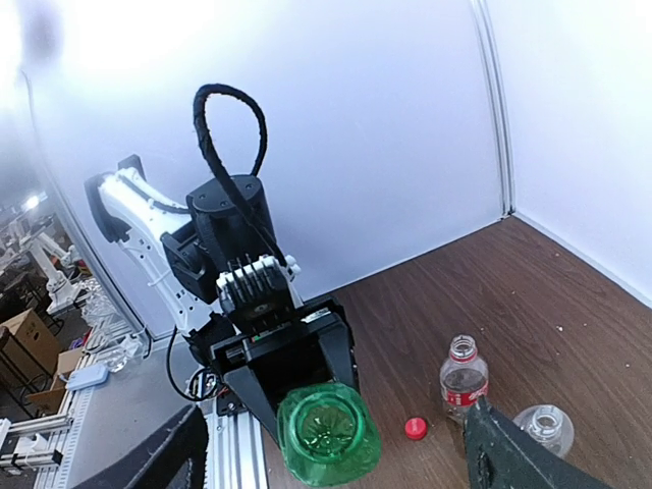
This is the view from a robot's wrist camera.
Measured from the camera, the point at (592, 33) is 15.3 in away.
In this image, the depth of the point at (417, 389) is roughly 19.4 in.
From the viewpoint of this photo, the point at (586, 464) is 11.4 in away.
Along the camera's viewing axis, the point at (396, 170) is 29.4 in out.
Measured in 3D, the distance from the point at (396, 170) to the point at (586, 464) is 26.0 in.
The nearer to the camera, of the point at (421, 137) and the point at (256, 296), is the point at (256, 296).
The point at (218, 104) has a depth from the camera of 23.6 in.
